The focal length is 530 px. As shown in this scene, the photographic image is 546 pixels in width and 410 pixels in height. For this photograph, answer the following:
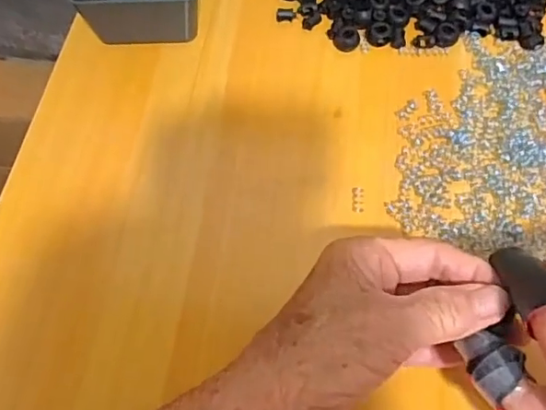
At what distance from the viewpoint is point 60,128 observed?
0.349 meters

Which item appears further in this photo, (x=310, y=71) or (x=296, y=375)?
(x=310, y=71)

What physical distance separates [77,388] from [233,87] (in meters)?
0.213

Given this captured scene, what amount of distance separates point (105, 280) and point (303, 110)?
0.562 feet

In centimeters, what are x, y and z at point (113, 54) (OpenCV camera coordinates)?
(-12.2, -11.5, 38.7)

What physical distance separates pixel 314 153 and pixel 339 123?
29mm

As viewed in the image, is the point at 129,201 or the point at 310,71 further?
the point at 310,71

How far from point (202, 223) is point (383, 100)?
0.500ft

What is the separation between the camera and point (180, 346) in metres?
0.303

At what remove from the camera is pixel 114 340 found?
0.985 ft

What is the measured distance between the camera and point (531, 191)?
1.107 feet

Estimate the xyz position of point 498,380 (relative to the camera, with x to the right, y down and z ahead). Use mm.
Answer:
(95, 73, 238)

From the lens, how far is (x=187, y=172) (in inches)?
13.51

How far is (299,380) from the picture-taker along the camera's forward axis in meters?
0.219

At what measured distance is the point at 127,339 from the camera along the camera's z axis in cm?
30.1

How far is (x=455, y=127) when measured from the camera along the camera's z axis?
356 mm

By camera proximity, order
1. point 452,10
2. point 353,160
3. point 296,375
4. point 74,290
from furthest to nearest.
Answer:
point 452,10
point 353,160
point 74,290
point 296,375

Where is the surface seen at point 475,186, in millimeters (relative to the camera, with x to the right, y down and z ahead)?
(126, -13, 339)

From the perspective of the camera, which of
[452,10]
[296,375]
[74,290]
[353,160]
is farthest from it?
[452,10]

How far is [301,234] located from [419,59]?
0.160 m

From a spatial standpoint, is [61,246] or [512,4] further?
[512,4]

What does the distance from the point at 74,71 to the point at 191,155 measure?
0.119 meters

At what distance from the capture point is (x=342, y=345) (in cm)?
22.1
